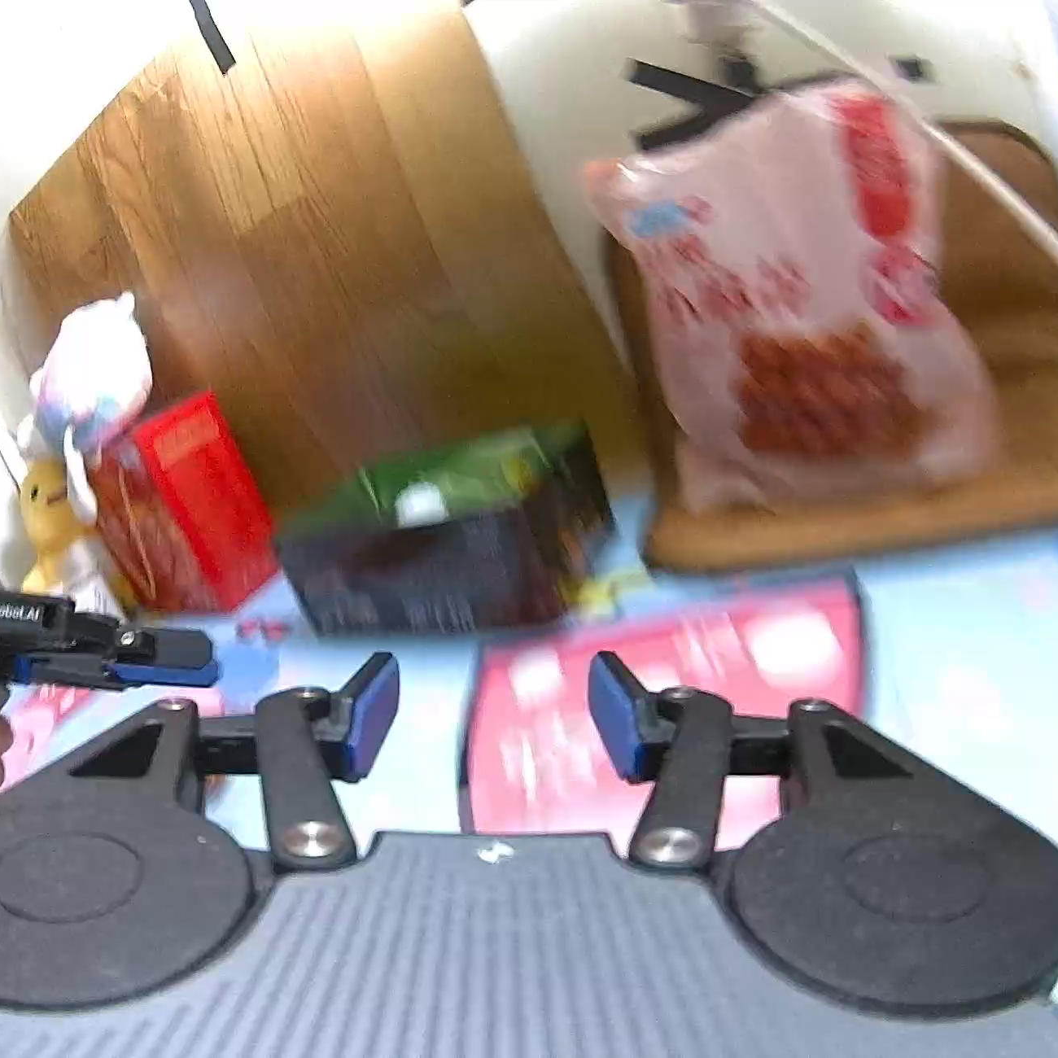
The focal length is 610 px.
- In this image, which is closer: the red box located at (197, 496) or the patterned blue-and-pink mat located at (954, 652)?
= patterned blue-and-pink mat
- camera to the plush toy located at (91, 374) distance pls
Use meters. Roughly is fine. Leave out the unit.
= 0.49
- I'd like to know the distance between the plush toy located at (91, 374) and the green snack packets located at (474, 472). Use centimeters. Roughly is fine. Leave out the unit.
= 39
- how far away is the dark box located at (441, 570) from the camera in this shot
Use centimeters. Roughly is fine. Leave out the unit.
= 36
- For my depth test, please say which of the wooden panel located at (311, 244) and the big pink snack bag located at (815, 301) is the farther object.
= wooden panel
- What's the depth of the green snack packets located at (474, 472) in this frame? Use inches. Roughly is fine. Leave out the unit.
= 18
